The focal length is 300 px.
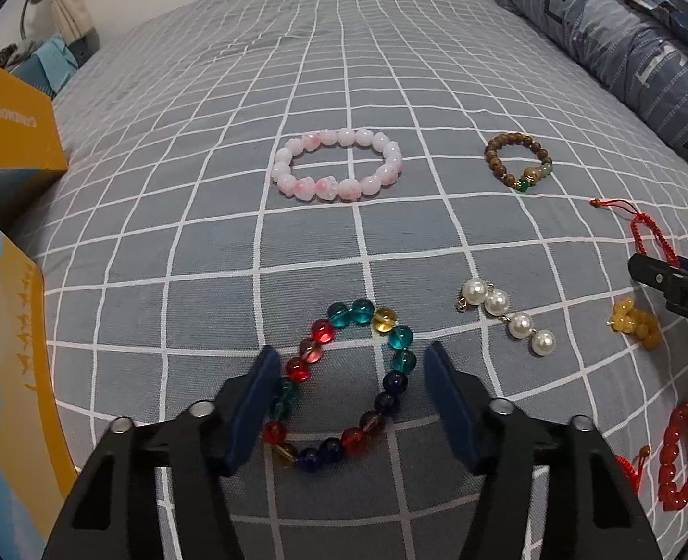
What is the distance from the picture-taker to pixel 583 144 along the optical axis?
193mm

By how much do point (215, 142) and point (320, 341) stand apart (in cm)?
17.5

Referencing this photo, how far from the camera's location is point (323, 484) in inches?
3.60

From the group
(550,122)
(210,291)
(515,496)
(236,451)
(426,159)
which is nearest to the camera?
(515,496)

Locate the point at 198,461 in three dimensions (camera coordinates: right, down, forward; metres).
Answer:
(-0.034, 0.042, 0.054)

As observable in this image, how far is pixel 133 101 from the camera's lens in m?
0.291

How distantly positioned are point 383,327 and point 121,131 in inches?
13.96

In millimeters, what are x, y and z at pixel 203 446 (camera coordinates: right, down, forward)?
(-35, 41, 59)

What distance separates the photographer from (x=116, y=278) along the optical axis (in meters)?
0.134

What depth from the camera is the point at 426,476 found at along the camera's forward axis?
0.090 m

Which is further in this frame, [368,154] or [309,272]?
[368,154]

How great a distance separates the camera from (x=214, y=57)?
0.342 metres

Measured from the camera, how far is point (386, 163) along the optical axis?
15.7 centimetres

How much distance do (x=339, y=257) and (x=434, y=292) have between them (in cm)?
4.5

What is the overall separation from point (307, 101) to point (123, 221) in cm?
17.4

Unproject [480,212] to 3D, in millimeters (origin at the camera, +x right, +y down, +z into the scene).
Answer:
(74, -37, 147)

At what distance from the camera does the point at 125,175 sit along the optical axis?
0.605ft

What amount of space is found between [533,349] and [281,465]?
0.117 meters

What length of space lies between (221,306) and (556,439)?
137 millimetres

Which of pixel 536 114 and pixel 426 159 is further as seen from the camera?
pixel 536 114

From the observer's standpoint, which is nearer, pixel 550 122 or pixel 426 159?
pixel 426 159

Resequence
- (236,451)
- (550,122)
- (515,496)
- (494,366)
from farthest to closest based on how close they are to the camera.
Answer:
1. (550,122)
2. (494,366)
3. (236,451)
4. (515,496)

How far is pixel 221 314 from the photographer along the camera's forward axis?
0.404 ft
